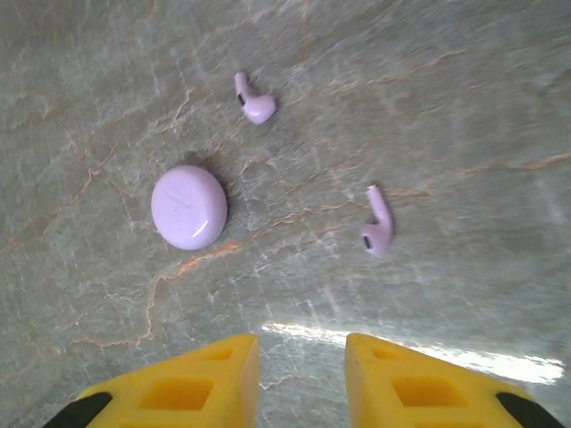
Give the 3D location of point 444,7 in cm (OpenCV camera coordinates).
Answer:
(6.9, -9.0, 16.3)

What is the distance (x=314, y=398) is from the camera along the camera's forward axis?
0.716ft

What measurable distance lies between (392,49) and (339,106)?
3.5cm

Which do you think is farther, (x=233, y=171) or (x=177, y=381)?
(x=233, y=171)

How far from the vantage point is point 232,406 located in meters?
0.064

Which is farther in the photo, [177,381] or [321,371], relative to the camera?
[321,371]

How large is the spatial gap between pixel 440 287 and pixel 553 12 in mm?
123

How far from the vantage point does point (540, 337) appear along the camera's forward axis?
161mm

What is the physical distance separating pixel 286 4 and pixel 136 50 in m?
0.110

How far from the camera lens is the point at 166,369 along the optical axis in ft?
0.240

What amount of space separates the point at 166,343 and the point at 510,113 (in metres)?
0.247

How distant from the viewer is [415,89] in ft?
0.566

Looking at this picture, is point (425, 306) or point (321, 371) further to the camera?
point (321, 371)

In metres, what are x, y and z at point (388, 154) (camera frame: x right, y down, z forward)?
(0.049, -0.029, 0.182)

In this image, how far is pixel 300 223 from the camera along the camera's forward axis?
209 millimetres

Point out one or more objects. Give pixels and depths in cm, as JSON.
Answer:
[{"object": "lavender case", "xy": [189, 206], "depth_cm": 21.7}]

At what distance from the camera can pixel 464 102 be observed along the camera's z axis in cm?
16.4

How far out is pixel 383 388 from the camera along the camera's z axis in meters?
0.065
